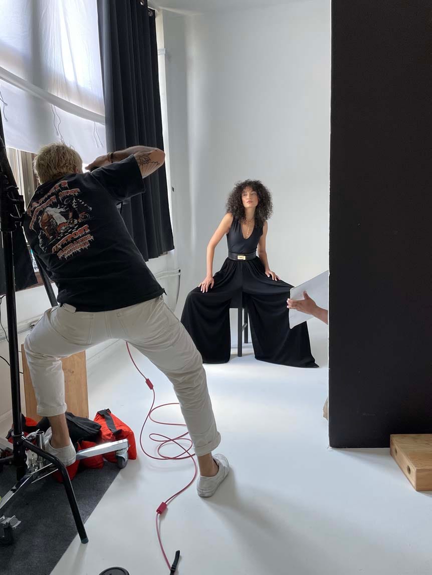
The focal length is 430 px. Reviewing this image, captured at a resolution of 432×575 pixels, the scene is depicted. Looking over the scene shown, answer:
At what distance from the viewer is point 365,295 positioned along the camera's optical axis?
1619mm

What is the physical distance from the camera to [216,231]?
10.1 ft

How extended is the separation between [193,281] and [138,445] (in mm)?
2500

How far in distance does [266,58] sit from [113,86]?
1.63 meters

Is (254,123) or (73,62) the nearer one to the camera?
(73,62)

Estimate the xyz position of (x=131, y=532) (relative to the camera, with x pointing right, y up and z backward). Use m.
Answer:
(-0.25, -0.74, -1.28)

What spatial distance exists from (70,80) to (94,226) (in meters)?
1.70

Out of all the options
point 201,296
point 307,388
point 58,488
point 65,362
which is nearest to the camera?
point 58,488

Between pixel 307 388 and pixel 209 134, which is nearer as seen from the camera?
pixel 307 388

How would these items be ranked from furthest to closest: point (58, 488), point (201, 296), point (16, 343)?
point (201, 296), point (58, 488), point (16, 343)

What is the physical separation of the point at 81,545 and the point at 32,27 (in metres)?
2.33

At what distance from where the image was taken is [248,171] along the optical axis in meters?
4.00

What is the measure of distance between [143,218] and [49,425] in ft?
6.22

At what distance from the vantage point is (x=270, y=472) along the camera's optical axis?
5.15 ft

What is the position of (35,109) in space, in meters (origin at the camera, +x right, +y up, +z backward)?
(-0.92, 0.91, -2.17)

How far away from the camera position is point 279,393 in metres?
2.30

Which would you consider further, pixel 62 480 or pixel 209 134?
pixel 209 134

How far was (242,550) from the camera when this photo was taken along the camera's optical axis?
120cm

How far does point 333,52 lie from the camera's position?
1494 millimetres

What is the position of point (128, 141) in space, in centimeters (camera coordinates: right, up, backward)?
(-64, 106, -308)

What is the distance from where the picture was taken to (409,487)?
1.46 meters

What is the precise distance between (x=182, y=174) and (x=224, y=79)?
94cm

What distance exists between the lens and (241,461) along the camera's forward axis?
5.40ft
